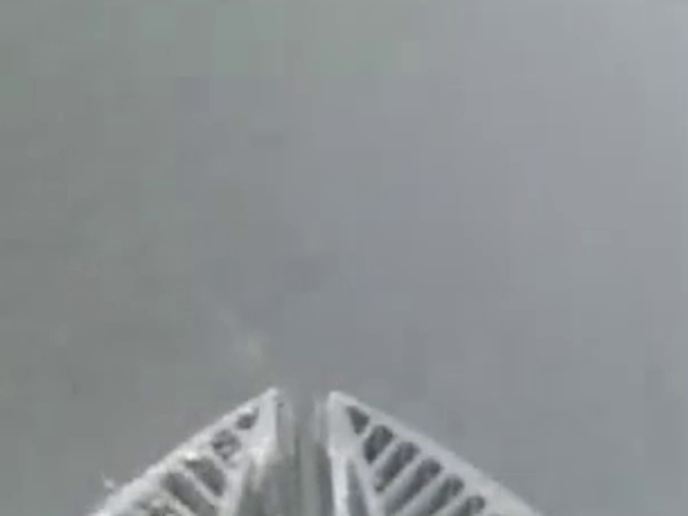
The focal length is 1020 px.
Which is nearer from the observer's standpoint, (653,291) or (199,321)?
(199,321)

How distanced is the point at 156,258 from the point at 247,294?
0.088ft

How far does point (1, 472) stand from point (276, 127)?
0.467 feet

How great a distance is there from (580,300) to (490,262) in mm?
34

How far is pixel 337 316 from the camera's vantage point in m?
0.288

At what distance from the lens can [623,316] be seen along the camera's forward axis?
0.335 m

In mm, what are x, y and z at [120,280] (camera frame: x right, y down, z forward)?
(-59, 6, 275)

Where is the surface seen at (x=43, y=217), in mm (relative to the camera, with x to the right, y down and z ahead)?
(-79, -11, 275)

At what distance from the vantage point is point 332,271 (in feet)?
0.987

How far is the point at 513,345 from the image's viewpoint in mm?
305

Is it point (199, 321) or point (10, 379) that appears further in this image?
point (199, 321)

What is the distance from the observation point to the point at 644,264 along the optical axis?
35.4 cm

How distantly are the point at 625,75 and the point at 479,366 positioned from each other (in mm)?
182

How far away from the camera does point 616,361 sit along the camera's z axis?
1.055 ft

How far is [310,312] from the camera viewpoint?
11.38 inches

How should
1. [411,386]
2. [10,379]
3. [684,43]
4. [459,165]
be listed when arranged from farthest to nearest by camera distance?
[684,43] > [459,165] > [411,386] > [10,379]

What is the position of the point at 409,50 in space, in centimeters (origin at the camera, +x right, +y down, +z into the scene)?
(2.4, -7.5, 37.1)

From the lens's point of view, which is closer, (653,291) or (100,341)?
(100,341)

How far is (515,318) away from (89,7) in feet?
0.534

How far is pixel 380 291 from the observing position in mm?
297

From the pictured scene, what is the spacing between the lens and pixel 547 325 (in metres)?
0.317

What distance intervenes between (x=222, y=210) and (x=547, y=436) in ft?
0.377

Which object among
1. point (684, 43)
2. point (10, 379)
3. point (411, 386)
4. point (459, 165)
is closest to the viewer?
point (10, 379)
